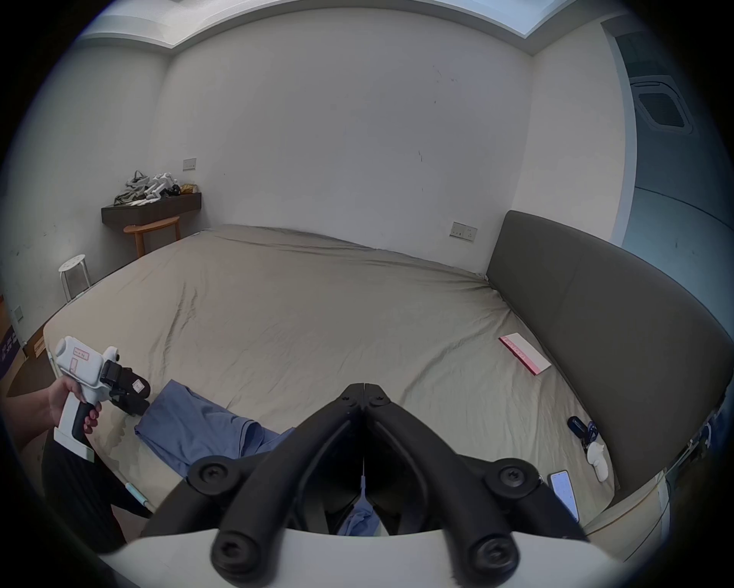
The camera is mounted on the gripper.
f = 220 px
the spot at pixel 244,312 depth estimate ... 58.8 centimetres
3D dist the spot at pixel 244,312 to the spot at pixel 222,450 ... 42.6 centimetres
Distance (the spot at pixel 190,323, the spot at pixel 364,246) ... 108.5 centimetres
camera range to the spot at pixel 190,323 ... 48.2 centimetres
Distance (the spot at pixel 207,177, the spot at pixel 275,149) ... 64.6 centimetres
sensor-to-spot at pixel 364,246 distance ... 137.1 centimetres
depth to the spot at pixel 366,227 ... 134.7 centimetres
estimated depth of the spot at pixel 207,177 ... 122.8 centimetres
